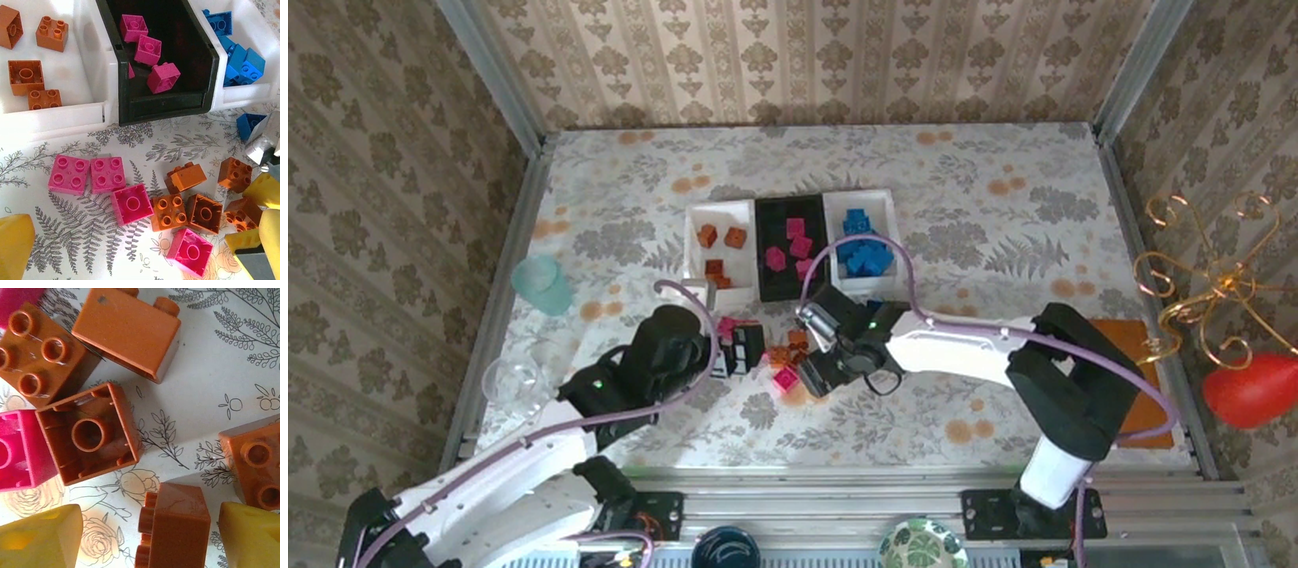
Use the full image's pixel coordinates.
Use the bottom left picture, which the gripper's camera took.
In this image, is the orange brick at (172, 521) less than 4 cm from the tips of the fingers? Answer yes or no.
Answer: Yes
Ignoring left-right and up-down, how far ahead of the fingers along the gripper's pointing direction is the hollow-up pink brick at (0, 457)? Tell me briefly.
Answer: 1.3 cm or so.
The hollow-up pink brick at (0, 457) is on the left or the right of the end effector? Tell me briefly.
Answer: Looks like left.
